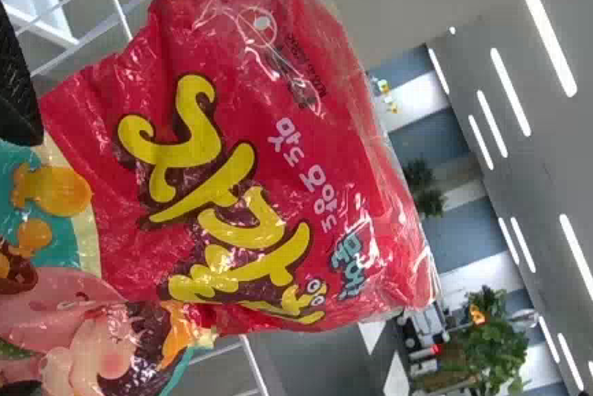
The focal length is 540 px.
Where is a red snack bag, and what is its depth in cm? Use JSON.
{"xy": [232, 151], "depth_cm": 19.1}
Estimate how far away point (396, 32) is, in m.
1.715
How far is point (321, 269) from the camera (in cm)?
19.9
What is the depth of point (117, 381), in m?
0.211
